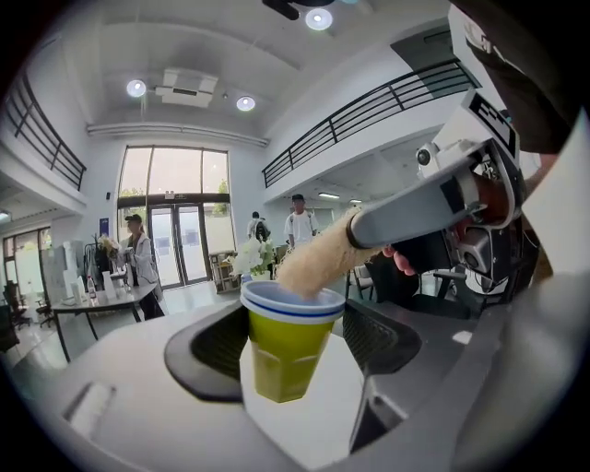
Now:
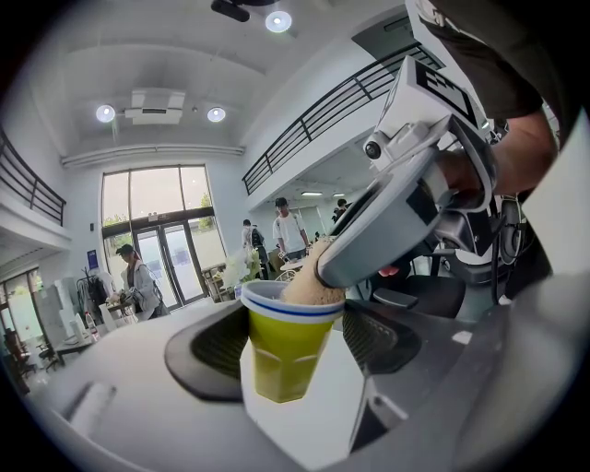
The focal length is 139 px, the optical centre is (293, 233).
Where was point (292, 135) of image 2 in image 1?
[318, 135]
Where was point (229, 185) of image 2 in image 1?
[248, 175]
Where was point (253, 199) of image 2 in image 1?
[269, 192]
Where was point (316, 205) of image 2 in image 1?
[331, 207]
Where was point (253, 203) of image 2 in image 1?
[269, 196]
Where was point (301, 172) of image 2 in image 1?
[322, 173]
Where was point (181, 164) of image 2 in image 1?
[204, 148]
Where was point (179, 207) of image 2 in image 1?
[196, 190]
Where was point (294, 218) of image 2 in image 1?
[308, 217]
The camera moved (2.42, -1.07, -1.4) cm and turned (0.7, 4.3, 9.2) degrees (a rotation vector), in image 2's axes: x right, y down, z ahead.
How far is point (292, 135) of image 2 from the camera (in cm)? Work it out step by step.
Same point in image 1: (318, 135)
Lens distortion: too large to triangulate
Estimated depth ≈ 313.6 cm
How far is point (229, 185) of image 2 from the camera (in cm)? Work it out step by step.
Same point in image 1: (248, 175)
Lens distortion: too large to triangulate
Estimated depth ≈ 443.8 cm
